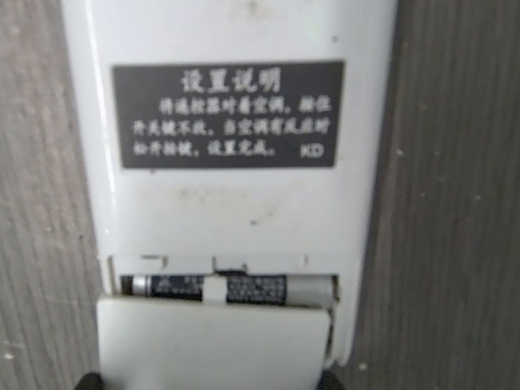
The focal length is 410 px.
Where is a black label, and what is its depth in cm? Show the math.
Location: (199, 116)
Edges: (117, 118), (339, 113)
Span in pixels = sqrt((339 - 117)**2 + (118 - 113)**2) = 222 px
Actual span ~ 3.6 cm
Distance from the camera = focal length * actual span / span in pixels = 410 * 3.6 / 222 = 6.6 cm
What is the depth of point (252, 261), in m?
0.08
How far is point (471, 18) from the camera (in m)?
0.08
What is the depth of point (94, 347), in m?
0.11
